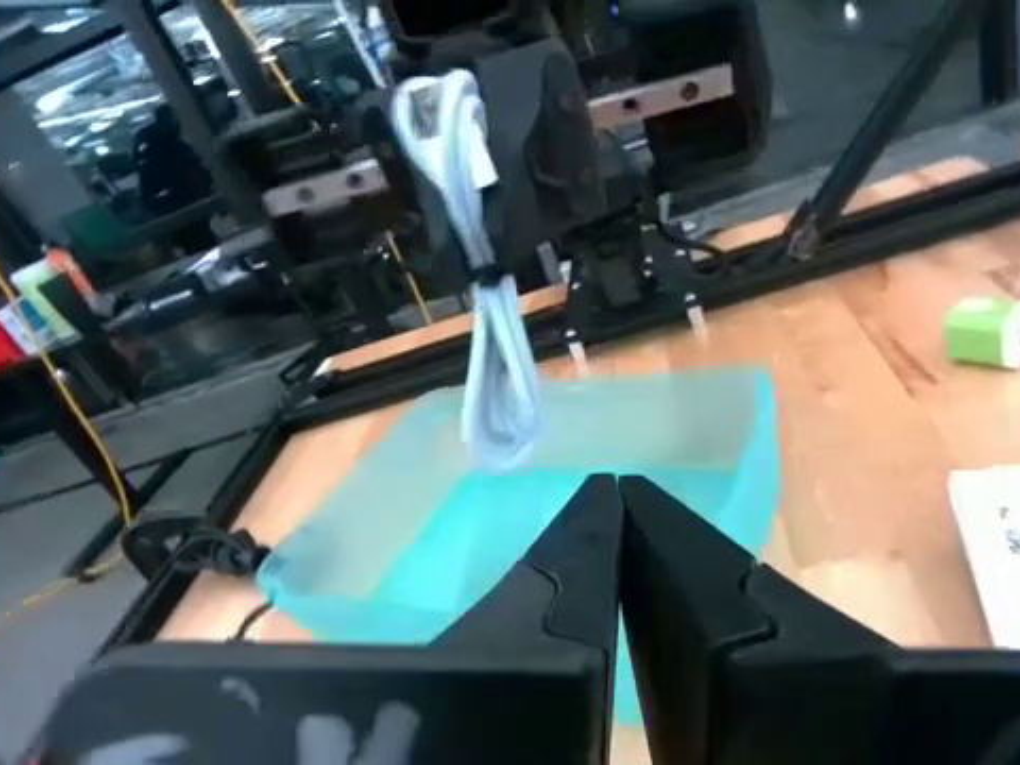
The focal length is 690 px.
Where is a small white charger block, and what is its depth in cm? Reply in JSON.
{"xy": [991, 326], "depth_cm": 39.6}
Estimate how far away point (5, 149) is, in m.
3.182
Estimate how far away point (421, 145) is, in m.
0.198
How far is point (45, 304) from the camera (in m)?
1.916
